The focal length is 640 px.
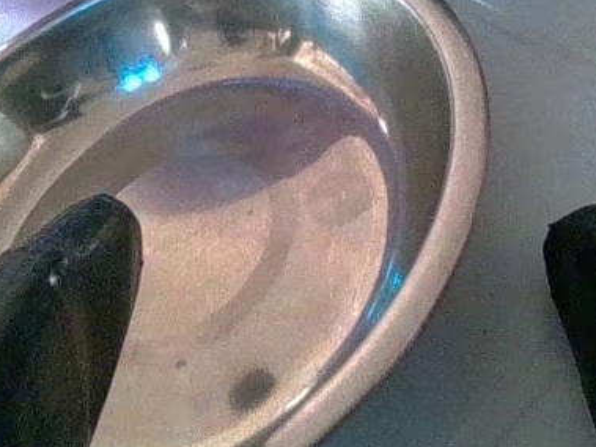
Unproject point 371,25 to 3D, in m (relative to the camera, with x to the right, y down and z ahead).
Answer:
(0.015, -0.041, 0.130)

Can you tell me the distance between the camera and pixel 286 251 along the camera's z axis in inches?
5.23

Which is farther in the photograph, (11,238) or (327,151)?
(11,238)

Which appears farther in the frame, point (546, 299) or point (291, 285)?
point (291, 285)

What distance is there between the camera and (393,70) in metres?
0.128

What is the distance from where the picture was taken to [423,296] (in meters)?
0.078

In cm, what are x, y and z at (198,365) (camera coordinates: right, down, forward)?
(-1.9, 2.7, 12.5)

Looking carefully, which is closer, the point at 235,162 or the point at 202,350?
the point at 202,350

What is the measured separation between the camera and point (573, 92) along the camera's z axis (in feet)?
0.409

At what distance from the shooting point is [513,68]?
0.134 meters

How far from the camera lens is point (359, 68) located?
0.140 m

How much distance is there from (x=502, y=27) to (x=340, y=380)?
3.92 inches

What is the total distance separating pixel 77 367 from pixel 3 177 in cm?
11.8

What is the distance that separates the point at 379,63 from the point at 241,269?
52 millimetres

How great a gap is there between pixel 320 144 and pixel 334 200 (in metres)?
0.017

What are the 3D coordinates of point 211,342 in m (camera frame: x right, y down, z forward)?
(-0.017, 0.023, 0.127)

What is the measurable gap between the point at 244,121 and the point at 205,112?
0.046ft

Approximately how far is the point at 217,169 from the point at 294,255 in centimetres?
3.7

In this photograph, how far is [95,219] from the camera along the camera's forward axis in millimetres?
89

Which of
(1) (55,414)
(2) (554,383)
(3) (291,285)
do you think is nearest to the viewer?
(1) (55,414)

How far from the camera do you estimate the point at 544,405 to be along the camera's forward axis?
0.093 m

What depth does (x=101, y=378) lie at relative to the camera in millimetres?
86

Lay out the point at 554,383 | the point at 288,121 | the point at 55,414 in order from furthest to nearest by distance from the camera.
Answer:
the point at 288,121, the point at 554,383, the point at 55,414
